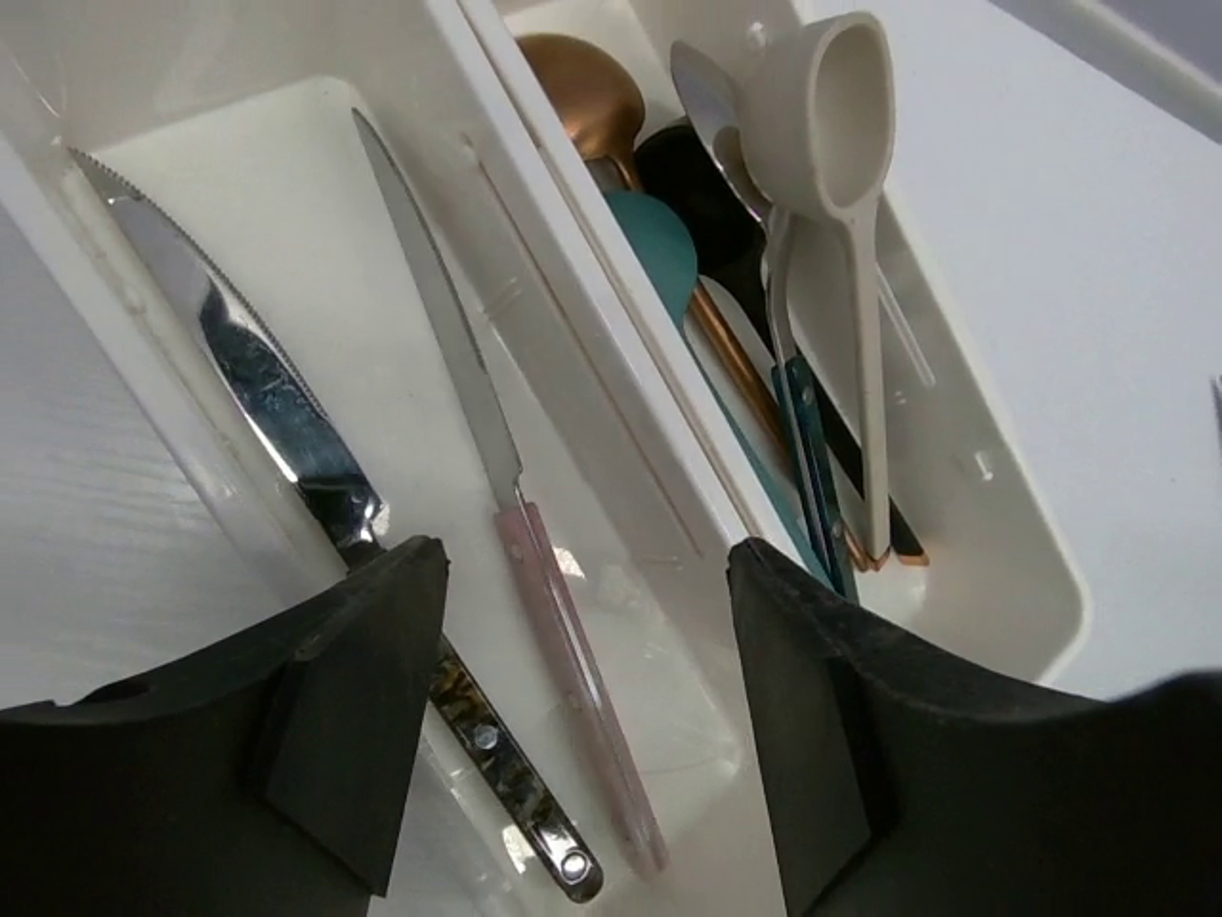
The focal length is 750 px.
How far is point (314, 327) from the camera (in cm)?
19.9
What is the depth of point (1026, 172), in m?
0.33
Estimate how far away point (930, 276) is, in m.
0.21
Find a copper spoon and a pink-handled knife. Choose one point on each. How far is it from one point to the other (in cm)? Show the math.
Copper spoon: at (596, 96), depth: about 22.0 cm
Pink-handled knife: at (520, 524), depth: about 21.7 cm
Offset across the image: about 12.8 cm
Depth offset = 22.0 - 21.7 = 0.3 cm
Total distance = sqrt(offset across the image^2 + depth offset^2) = sqrt(12.8^2 + 0.3^2) = 12.8 cm
